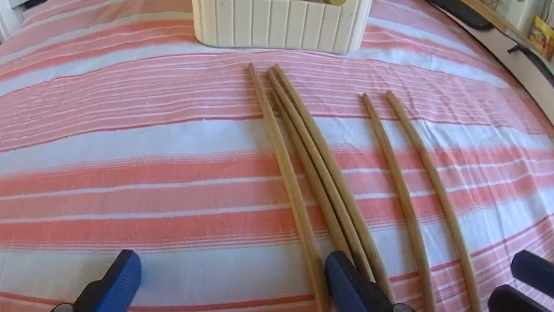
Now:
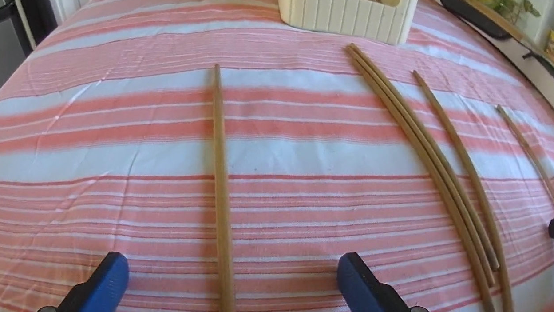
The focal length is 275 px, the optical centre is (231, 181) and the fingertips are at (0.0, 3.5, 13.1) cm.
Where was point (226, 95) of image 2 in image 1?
[89, 177]
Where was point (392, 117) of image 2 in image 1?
[310, 189]
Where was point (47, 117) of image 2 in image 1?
out of view
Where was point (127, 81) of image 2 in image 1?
[9, 155]
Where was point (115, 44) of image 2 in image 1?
[15, 95]
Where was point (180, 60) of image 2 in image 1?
[60, 120]
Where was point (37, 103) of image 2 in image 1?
out of view
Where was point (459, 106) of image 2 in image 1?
[424, 142]
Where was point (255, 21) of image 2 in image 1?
[161, 44]
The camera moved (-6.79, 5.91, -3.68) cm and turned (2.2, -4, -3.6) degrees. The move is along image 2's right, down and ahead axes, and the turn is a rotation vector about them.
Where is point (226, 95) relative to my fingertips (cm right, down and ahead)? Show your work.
Match in image 1: (89, 177)
Lens distortion: too large to triangulate
Depth ≈ 18.7 cm
Right of the camera ≈ -0.3 cm
Down from the camera ≈ -6.1 cm
Offset = (right, down, depth) − fingertips = (-0.3, -6.1, 18.7) − (0.0, 3.5, 13.1) = (-0.3, -9.6, 5.6) cm
Between the fingers? no
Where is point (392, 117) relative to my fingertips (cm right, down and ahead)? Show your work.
Match in image 1: (310, 189)
Lens distortion: too large to triangulate
Depth ≈ 17.3 cm
Right of the camera ≈ 11.9 cm
Down from the camera ≈ -4.7 cm
Offset = (right, down, depth) − fingertips = (11.9, -4.7, 17.3) − (0.0, 3.5, 13.1) = (11.9, -8.2, 4.2) cm
Between the fingers? no
